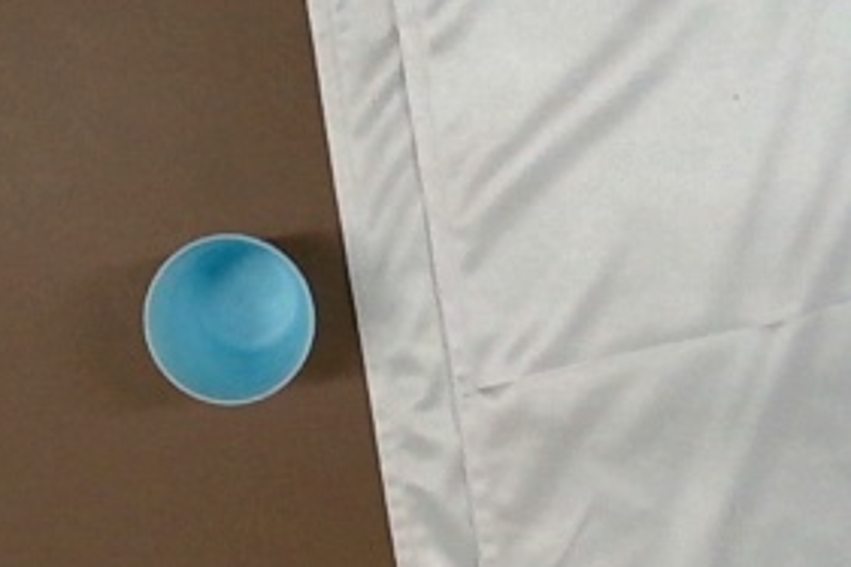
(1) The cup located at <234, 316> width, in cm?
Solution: 8.6 cm
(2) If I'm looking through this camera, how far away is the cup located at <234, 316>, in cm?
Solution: 58.7 cm
